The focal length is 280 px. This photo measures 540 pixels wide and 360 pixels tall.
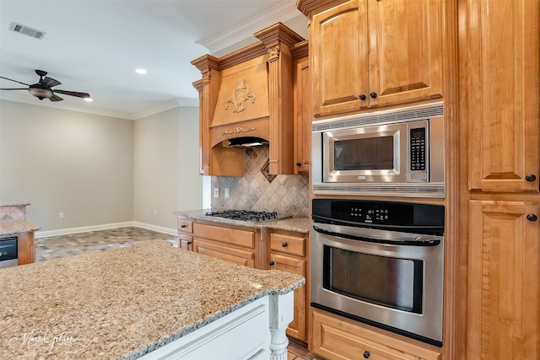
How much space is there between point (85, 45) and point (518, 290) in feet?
15.9

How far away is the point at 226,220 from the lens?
2.53 meters

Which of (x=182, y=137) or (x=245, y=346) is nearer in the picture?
(x=245, y=346)

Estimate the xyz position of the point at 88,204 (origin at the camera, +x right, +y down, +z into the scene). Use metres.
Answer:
(-4.38, 0.59, 6.69)

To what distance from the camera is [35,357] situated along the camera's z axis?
532 mm

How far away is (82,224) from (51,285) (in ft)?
22.6

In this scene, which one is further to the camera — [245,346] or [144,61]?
[144,61]

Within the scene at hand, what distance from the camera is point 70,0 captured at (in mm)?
2725

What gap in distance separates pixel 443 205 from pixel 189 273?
1.30 meters

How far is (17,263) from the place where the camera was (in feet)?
7.34

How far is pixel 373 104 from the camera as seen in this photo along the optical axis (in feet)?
5.52

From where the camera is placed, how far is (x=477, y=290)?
139 cm

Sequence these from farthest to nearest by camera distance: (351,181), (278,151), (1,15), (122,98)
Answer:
(122,98), (1,15), (278,151), (351,181)

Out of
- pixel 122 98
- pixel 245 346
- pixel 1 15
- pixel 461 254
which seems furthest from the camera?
pixel 122 98

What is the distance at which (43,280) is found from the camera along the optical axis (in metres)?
0.94

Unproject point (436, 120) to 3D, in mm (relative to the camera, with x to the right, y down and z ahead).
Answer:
(881, -312, 1468)

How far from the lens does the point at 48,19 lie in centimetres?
305

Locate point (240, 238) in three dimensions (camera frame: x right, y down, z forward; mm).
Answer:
(-256, 512, 2441)

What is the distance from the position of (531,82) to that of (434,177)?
568 mm

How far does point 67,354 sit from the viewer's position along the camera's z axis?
1.79ft

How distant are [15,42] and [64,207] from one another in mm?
3945

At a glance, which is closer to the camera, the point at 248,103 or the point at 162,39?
the point at 248,103

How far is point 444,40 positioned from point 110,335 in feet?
6.08
